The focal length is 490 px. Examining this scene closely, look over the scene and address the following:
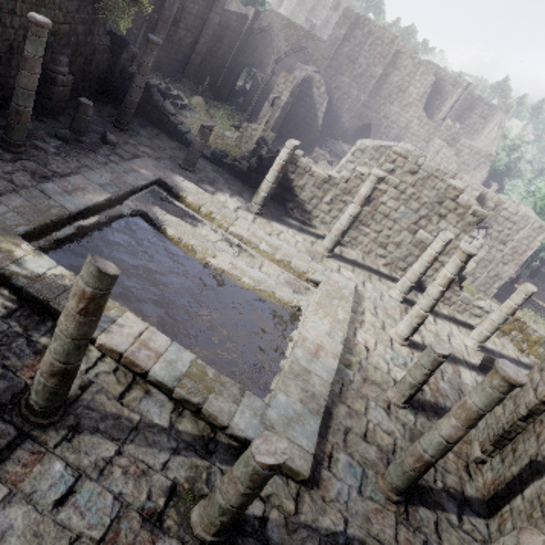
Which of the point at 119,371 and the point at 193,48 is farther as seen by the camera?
the point at 193,48

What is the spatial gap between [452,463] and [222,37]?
45.3 metres

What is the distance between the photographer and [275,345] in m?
13.9

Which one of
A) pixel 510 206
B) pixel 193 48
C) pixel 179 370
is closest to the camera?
pixel 179 370

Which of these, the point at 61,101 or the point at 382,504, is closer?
the point at 382,504

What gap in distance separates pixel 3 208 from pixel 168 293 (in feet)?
15.3

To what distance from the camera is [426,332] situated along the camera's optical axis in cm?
1959

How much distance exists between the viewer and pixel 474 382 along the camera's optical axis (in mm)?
18121

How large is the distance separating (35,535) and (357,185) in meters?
18.4

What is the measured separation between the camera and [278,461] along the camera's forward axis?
23.4ft

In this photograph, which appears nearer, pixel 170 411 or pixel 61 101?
pixel 170 411

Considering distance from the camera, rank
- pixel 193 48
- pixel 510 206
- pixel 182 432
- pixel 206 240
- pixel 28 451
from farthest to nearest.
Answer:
pixel 193 48
pixel 510 206
pixel 206 240
pixel 182 432
pixel 28 451

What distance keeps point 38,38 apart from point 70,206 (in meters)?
4.68

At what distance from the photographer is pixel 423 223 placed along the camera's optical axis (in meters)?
21.9

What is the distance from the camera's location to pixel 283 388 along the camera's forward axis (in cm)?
1165

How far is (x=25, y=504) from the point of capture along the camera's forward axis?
6857 mm

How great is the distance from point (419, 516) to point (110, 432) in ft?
23.4

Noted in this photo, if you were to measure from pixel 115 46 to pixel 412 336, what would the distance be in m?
17.8

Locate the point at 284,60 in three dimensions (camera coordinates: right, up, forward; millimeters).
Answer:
(1060, 21734, 49993)

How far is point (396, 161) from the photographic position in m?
21.2

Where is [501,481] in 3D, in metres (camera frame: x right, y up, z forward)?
(5.70, -5.26, 12.91)

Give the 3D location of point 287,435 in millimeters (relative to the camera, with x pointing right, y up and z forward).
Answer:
(281, -3449, 10446)

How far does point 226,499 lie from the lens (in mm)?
7531
